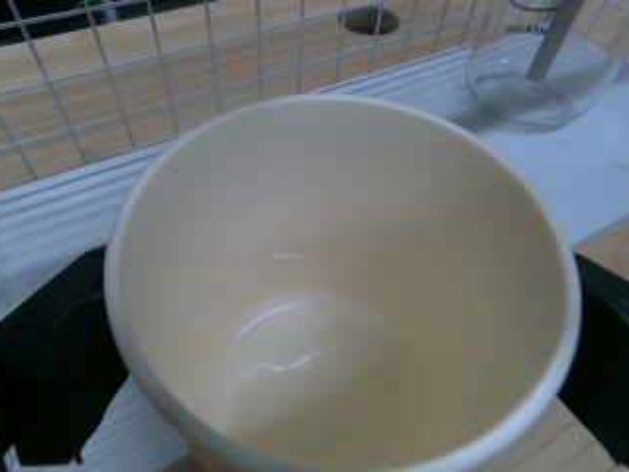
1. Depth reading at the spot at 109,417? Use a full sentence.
The camera is separated from the spot at 109,417 by 0.139 m.
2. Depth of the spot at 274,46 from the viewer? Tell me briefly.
The spot at 274,46 is at a depth of 0.309 m.
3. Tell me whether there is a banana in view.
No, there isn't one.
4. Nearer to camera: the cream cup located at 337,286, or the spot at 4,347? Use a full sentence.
Of the cream cup located at 337,286 and the spot at 4,347, nearest the camera position is the spot at 4,347.
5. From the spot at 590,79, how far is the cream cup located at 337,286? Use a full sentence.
Between the spot at 590,79 and the cream cup located at 337,286, the distance is 0.178 m.
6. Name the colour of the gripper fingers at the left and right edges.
Black
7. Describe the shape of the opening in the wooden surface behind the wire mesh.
It is a round hole that looks oval from this angle.
